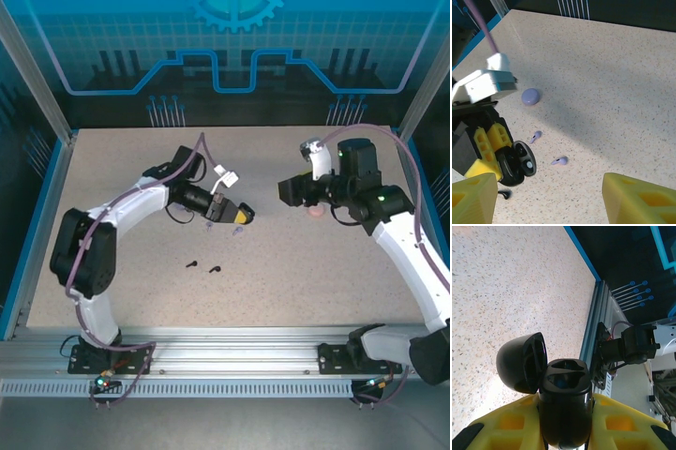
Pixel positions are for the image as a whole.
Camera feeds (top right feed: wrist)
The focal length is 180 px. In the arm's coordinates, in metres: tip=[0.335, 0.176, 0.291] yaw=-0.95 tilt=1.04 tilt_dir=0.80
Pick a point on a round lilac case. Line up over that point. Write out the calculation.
Round lilac case: at (530, 97)
Spot straight below the gripper: (595, 213)
Offset right in the picture ≈ -0.126 m
Offset up in the picture ≈ 0.268 m
Picture right, in the arm's axes = (cos(yaw), sin(yaw)) = (cos(-0.95), sin(-0.95)) = (0.582, -0.813)
Picture up, in the arm's axes = (-sin(yaw), cos(yaw)) = (0.813, 0.582)
Move = offset right × picture right + offset up × picture up = -0.126 × (0.582, -0.813) + 0.268 × (0.813, 0.582) = (0.145, 0.258) m
Goal = tip + move = (0.335, 0.176) + (0.145, 0.258) = (0.480, 0.434) m
Distance to move = √(0.145² + 0.258²) = 0.296 m
Already lined up (within 0.02 m)? 0.296 ≥ 0.02, so no
